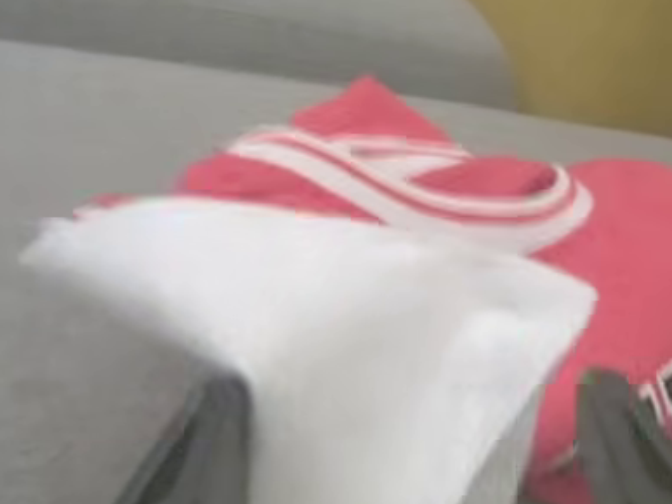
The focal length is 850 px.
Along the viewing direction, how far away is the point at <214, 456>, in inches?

About 3.6 in from the camera.

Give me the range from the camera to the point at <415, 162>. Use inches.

Its depth is about 10.0 in.

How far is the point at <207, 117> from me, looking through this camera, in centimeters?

Estimated at 36.9 cm.

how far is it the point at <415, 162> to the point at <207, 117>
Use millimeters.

Estimated: 141 mm.

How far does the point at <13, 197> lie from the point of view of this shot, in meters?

The depth is 0.274 m.

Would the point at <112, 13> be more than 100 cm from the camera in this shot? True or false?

false

